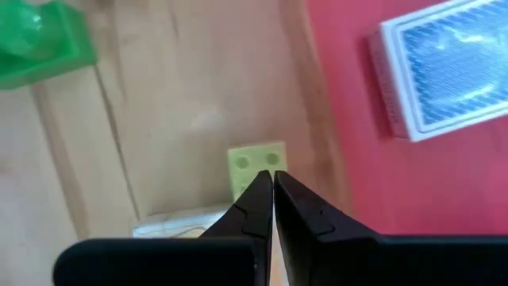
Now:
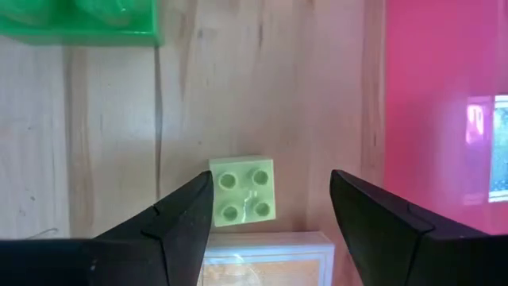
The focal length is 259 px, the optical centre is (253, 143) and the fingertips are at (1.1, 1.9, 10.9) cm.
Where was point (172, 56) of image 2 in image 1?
[108, 69]
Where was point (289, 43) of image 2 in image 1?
[203, 24]
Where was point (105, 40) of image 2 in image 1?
[49, 71]
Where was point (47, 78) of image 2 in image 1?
[26, 113]
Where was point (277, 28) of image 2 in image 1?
[188, 14]
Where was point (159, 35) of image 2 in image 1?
[88, 53]
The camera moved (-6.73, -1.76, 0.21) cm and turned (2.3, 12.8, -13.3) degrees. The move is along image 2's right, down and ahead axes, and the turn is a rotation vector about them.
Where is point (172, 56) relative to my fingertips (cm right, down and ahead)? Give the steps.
In image 1: (108, 69)
Lens distortion: small
Corrected for the turn = (108, 69) rotated by (-2.3, -12.8, 13.3) degrees = (48, 26)
Disparity in x = 48 - 172 = -124 px
Pixels from centre = 48 - 253 = -205 px
Depth = (focal length * move right - pixels from centre * move ahead) / disparity = (259 * (-6.73) - (-205) * 0.21) / (-124) = (-1743.07 - (-43.05)) / (-124) = -1700.02 / (-124) = 13.7 cm
Right of the camera = (x - centre x) * depth / focal length = (172 - 253) * 13.7 / 259 = -4.3 cm
Down from the camera = (y - centre y) * depth / focal length = (56 - 143) * 13.7 / 259 = -4.6 cm
Offset = (right, down, depth) - fingertips = (-4.3, -4.6, 13.7) - (1.1, 1.9, 10.9) = (-5.4, -6.5, 2.8) cm
Would closing now pinch that exact spot? no
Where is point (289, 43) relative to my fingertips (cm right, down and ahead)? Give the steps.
In image 1: (203, 24)
Lens distortion: small
Corrected for the turn = (203, 24) rotated by (-2.3, -12.8, 13.3) degrees = (171, 14)
Disparity in x = 171 - 289 = -118 px
Pixels from centre = 171 - 253 = -82 px
Depth = (focal length * move right - pixels from centre * move ahead) / disparity = (259 * (-6.73) - (-82) * 0.21) / (-118) = (-1743.07 - (-17.22)) / (-118) = -1725.85 / (-118) = 14.6 cm
Right of the camera = (x - centre x) * depth / focal length = (289 - 253) * 14.6 / 259 = 2.0 cm
Down from the camera = (y - centre y) * depth / focal length = (43 - 143) * 14.6 / 259 = -5.6 cm
Offset = (right, down, depth) - fingertips = (2.0, -5.6, 14.6) - (1.1, 1.9, 10.9) = (0.9, -7.5, 3.7) cm
Would closing now pinch that exact spot? no
